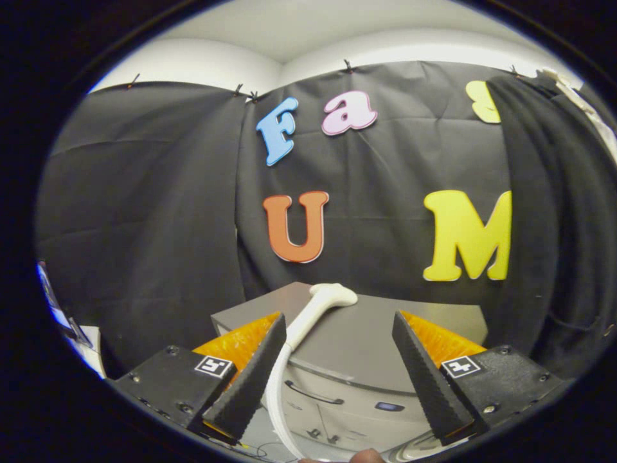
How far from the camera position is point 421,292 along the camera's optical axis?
0.541 m

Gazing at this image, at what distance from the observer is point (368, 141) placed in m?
0.605

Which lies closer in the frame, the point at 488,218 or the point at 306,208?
the point at 488,218

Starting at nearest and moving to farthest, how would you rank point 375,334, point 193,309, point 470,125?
point 375,334 < point 470,125 < point 193,309

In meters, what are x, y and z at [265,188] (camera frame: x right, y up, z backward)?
(-0.186, 0.209, -0.852)

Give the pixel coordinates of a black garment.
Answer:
[560,213]

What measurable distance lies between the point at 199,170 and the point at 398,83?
0.875m

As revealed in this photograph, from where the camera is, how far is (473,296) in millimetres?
446

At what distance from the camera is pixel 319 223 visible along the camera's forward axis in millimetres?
722

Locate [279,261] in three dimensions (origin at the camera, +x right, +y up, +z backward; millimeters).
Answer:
(-121, -141, -849)

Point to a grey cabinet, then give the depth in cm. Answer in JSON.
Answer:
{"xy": [370, 341], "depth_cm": 28.4}

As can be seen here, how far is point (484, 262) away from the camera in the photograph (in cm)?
42.5

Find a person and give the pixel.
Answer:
(367,456)

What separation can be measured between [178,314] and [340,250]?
75.2 centimetres

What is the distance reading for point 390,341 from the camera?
274mm

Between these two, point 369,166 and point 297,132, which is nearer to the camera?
point 369,166

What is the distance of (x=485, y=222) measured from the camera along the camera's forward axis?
0.425 meters

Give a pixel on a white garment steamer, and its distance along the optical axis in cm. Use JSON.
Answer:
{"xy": [315, 308], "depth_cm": 34.9}

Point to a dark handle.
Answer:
(315, 397)

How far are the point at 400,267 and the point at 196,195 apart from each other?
830 mm

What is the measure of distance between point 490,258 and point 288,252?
0.706m

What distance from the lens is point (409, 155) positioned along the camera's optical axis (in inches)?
21.54
